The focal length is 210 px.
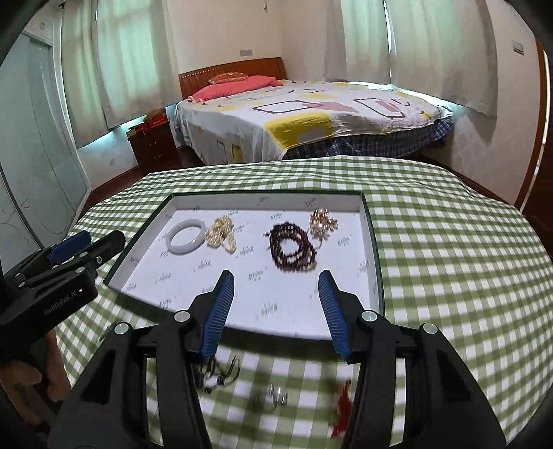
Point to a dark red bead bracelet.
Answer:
[293, 250]

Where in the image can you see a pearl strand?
(221, 235)

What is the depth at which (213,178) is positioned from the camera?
464 millimetres

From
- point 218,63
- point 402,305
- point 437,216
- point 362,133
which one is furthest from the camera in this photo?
point 218,63

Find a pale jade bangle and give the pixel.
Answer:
(185,237)

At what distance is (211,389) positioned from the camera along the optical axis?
0.14 meters

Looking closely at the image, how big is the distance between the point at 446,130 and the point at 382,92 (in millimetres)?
513

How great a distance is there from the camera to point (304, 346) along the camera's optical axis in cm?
17.5

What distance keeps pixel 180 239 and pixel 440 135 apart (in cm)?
148.2

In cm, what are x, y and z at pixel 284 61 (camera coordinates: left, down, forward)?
(-9.9, -215.5, 226.0)

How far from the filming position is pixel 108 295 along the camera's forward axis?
23.4 cm

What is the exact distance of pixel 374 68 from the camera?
127.7cm

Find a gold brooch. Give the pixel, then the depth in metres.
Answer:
(321, 223), 0.279 metres

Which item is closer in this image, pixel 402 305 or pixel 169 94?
pixel 402 305

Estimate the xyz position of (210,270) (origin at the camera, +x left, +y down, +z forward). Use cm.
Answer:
(8.4, 6.1, 25.9)

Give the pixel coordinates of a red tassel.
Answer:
[342,404]

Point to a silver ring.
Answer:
[277, 394]

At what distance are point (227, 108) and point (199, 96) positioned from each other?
1.28m

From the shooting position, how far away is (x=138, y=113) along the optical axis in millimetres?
1736

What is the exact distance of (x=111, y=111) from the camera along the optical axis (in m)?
1.51

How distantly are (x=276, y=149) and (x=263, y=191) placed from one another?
10.01 inches

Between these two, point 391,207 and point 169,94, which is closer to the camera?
point 391,207

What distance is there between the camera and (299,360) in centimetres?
16.5
